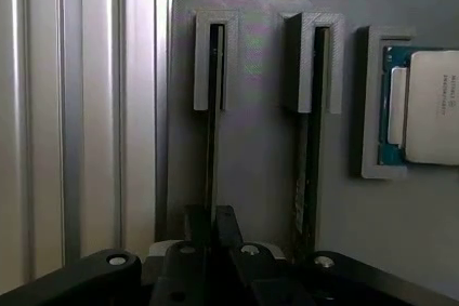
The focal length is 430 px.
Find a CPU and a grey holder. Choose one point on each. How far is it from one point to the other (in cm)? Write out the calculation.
CPU: pixel (456, 102), depth ≈ 15.5 cm
Grey holder: pixel (262, 102), depth ≈ 17.1 cm
Gap in the image plane ≈ 6.9 cm
Depth gap = 17.1 - 15.5 = 1.6 cm
Distance = sqrt(gap in the image plane^2 + depth gap^2) = sqrt(6.9^2 + 1.6^2) = 7.1 cm
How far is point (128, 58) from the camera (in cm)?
17.8
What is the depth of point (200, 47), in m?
0.149
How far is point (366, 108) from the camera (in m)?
0.160
